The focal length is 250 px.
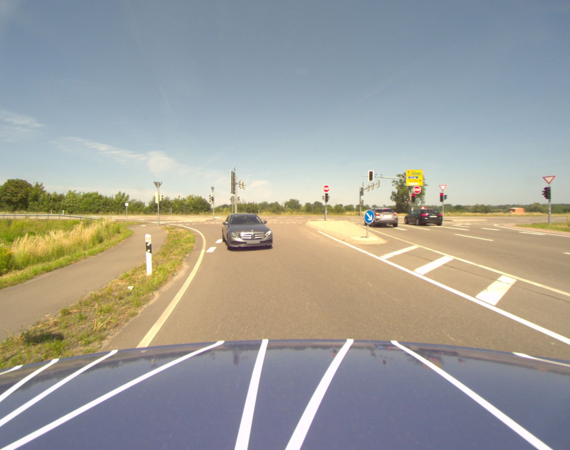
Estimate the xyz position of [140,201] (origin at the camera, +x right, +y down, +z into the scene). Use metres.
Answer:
(-35.91, -5.85, 58.96)

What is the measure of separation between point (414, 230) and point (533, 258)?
9.76 metres

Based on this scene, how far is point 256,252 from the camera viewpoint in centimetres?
1003

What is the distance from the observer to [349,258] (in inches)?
343

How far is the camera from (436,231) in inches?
677

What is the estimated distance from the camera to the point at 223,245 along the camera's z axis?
487 inches

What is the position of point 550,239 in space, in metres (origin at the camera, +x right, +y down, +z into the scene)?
(12.02, 0.63, 12.53)

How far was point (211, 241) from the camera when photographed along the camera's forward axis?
14.0 metres

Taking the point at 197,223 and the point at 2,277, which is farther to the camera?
the point at 197,223

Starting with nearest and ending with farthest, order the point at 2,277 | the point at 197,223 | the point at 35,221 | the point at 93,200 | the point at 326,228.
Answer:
the point at 2,277 → the point at 326,228 → the point at 197,223 → the point at 35,221 → the point at 93,200

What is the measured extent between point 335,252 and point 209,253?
5087 millimetres

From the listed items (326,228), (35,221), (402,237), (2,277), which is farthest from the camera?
(35,221)

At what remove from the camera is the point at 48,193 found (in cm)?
5891

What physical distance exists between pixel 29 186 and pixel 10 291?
81.2 meters

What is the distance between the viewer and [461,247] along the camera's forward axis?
1044cm

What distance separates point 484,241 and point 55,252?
18.5m

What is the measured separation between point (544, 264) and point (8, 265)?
15.8 meters

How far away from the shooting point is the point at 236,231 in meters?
10.0

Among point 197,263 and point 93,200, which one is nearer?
point 197,263

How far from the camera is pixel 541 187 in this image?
2567 centimetres

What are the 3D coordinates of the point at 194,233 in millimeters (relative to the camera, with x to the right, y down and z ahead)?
(-6742, 640, 18152)

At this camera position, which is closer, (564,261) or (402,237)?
(564,261)

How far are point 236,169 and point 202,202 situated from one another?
85.5 feet
